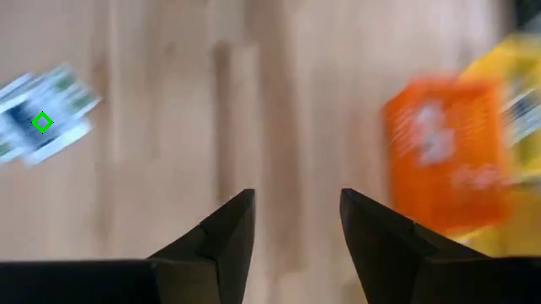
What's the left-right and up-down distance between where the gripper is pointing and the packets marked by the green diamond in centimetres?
19.9 centimetres to the left, 0.0 centimetres up
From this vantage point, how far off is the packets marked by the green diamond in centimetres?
21.8 centimetres
